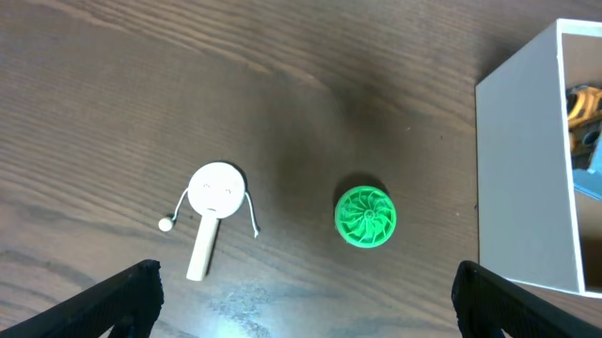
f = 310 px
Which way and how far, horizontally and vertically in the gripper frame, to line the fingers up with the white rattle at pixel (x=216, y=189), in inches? 3.0in left, 2.5in down
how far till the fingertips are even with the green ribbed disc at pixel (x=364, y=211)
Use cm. 14.2cm
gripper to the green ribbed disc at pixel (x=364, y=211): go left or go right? Right
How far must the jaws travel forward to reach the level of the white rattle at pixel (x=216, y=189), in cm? 16.6cm
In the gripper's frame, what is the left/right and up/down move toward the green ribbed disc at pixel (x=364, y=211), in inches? 2.0in right, 2.8in down
